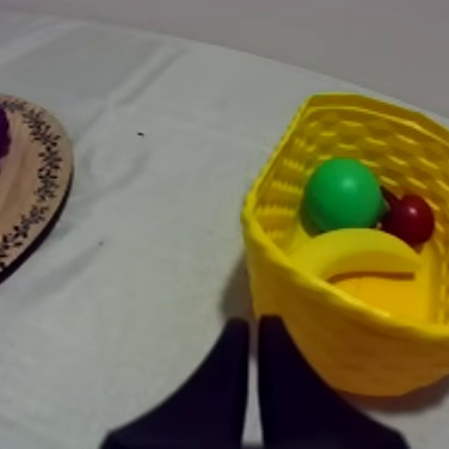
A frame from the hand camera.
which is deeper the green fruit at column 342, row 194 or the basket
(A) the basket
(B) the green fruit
(B) the green fruit
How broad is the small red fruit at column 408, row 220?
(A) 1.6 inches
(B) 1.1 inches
(A) 1.6 inches
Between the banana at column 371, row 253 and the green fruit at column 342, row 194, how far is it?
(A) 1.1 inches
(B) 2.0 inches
(B) 2.0 inches
